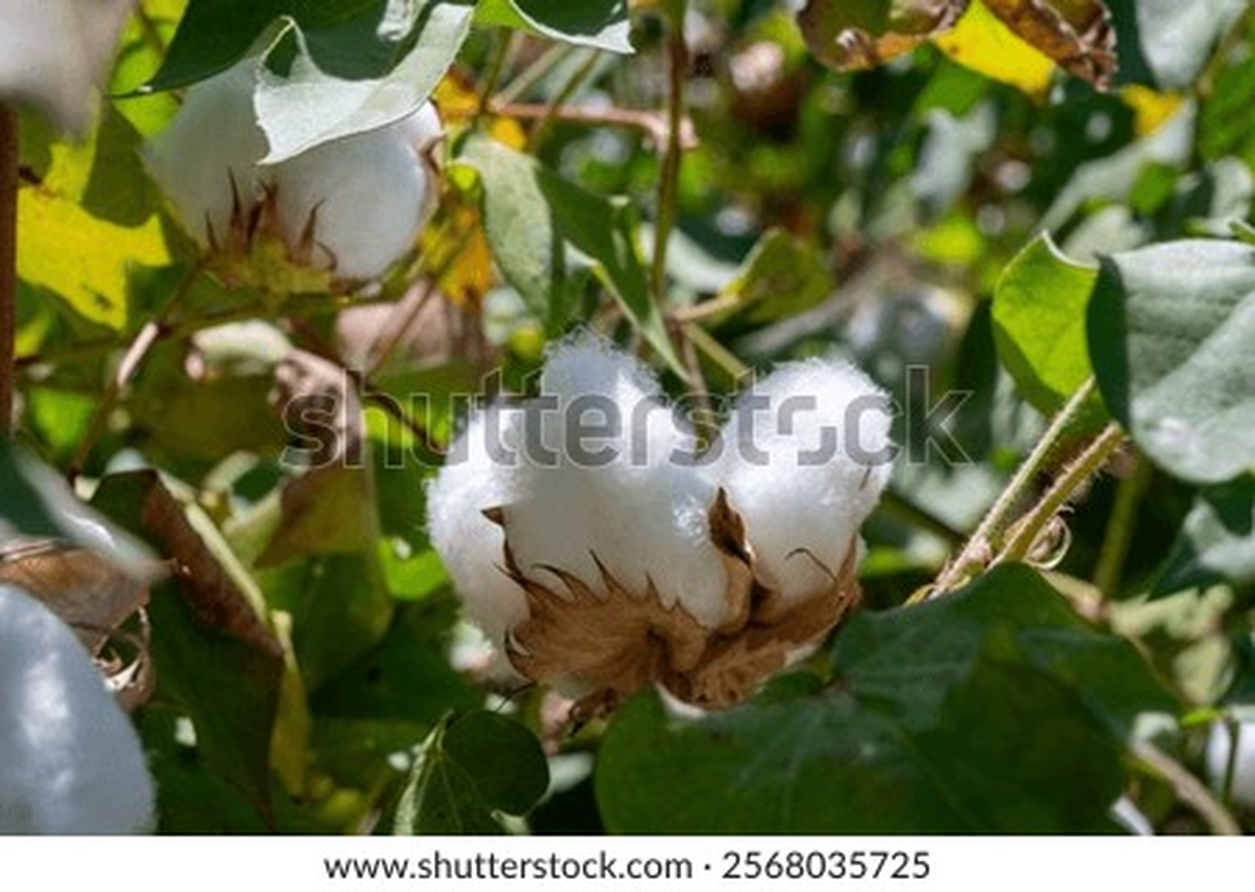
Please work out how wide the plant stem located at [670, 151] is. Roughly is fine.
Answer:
4 mm or so.
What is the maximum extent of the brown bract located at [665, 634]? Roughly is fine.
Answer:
Around 52 mm, longest side.
